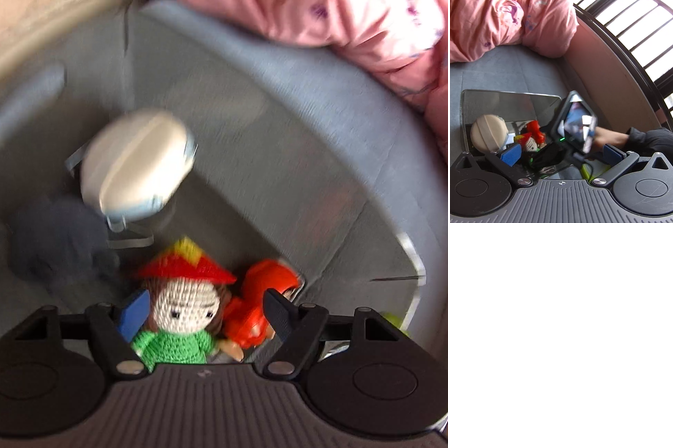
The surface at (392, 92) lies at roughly 41.1 cm from the camera.
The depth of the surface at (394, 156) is 35.2 cm.
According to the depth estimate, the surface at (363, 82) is 39.1 cm from the camera.
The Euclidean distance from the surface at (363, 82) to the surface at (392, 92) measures 9.4 cm.
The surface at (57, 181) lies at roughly 21.7 cm from the camera.
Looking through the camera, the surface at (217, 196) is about 25.9 cm away.
